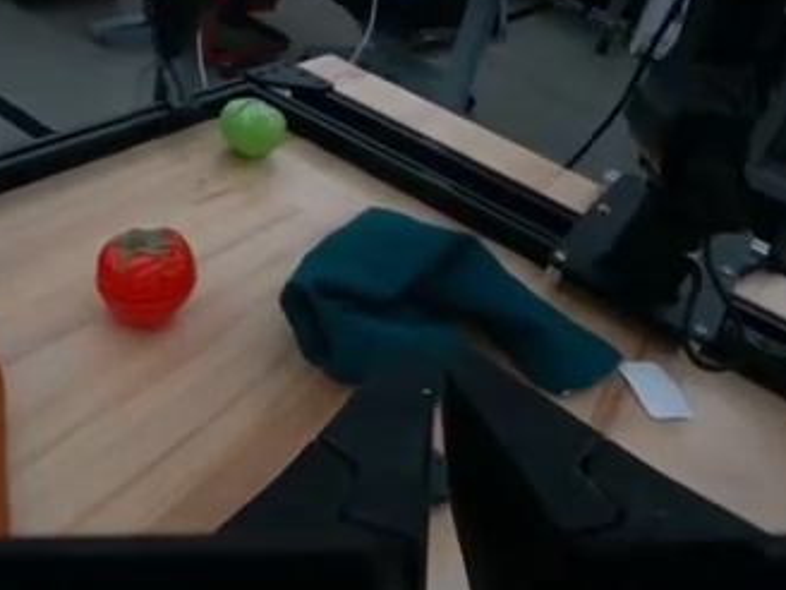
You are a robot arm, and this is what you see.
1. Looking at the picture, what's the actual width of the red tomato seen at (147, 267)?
about 5.2 cm
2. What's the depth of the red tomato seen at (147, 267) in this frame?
about 41.7 cm
